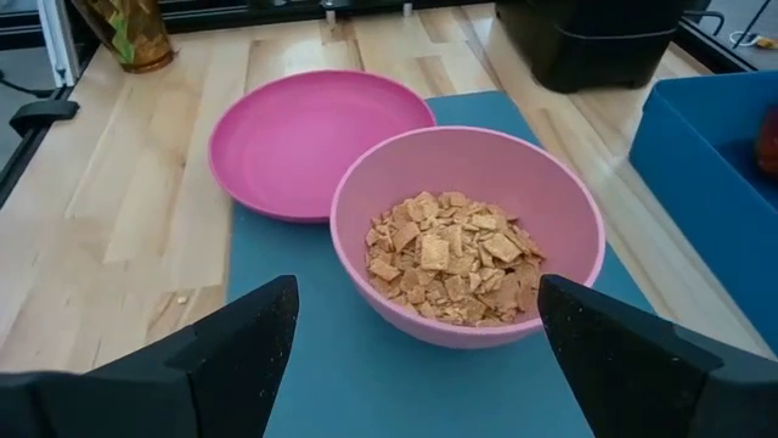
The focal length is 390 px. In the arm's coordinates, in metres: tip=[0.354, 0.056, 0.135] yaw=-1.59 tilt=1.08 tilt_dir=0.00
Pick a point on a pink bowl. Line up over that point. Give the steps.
Pink bowl: pixel (468, 229)
Where the gripper would land: (412, 428)
Error right in the image ≈ 0.040 m
Error up in the image ≈ 0.107 m
Image right, in the arm's axes = (cos(yaw), sin(yaw)) = (cos(-1.59), sin(-1.59)) = (-0.019, -1.000)
Image up, in the arm's axes = (-sin(yaw), cos(yaw)) = (1.000, -0.019)
Move = error right × image right + error up × image up = 0.040 × (-0.019, -1.000) + 0.107 × (1.000, -0.019) = (0.106, -0.042) m
Target = tip + move = (0.354, 0.056) + (0.106, -0.042) = (0.460, 0.014) m
Distance to move = √(0.106² + (-0.042)²) = 0.114 m
Lined up to begin with (within 0.02 m)? 0.114 ≥ 0.02, so no
